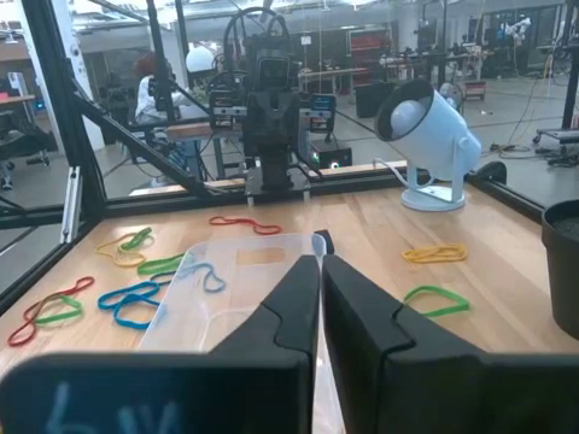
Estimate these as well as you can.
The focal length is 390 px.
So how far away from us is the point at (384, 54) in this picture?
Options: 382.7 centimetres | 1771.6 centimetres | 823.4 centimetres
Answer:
382.7 centimetres
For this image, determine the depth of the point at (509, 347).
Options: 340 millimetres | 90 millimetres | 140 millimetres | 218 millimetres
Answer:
340 millimetres
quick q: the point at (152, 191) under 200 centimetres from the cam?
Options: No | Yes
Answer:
Yes
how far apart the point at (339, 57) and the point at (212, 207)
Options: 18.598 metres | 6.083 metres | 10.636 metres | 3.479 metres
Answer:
3.479 metres
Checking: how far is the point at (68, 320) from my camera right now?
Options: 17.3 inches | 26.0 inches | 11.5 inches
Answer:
17.3 inches
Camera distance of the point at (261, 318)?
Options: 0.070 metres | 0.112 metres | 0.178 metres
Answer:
0.070 metres
